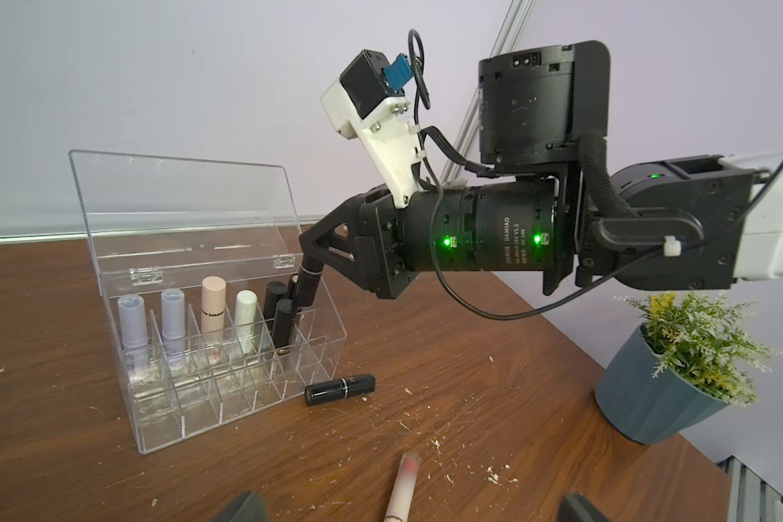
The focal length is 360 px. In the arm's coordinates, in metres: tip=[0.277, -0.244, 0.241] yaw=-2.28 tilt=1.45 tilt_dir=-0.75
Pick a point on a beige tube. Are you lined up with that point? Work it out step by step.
Beige tube: pixel (213, 307)
Spot straight below the gripper: below the picture
Error right in the picture ≈ -0.134 m
Error up in the picture ≈ 0.212 m
Picture right, in the arm's axes = (cos(yaw), sin(yaw)) = (cos(-2.28), sin(-2.28)) = (-0.651, -0.759)
Picture up, in the arm's axes = (-sin(yaw), cos(yaw)) = (0.759, -0.651)
Move = error right · picture right + error up · picture up = -0.134 · (-0.651, -0.759) + 0.212 · (0.759, -0.651) = (0.248, -0.036) m
Target = tip + move = (0.277, -0.244) + (0.248, -0.036) = (0.525, -0.280) m
Distance to move = √(0.248² + (-0.036)²) = 0.251 m
Lined up (within 0.02 m)? 0.251 ≥ 0.02, so no
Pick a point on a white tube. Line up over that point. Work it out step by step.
White tube: pixel (246, 317)
Spot straight below the gripper: below the picture
Error right in the picture ≈ -0.111 m
Error up in the picture ≈ 0.233 m
Picture right, in the arm's axes = (cos(yaw), sin(yaw)) = (cos(-2.28), sin(-2.28)) = (-0.651, -0.759)
Picture up, in the arm's axes = (-sin(yaw), cos(yaw)) = (0.759, -0.651)
Move = error right · picture right + error up · picture up = -0.111 · (-0.651, -0.759) + 0.233 · (0.759, -0.651) = (0.249, -0.067) m
Target = tip + move = (0.277, -0.244) + (0.249, -0.067) = (0.526, -0.311) m
Distance to move = √(0.249² + (-0.067)²) = 0.258 m
Lined up before moving (within 0.02 m)? 0.258 ≥ 0.02, so no
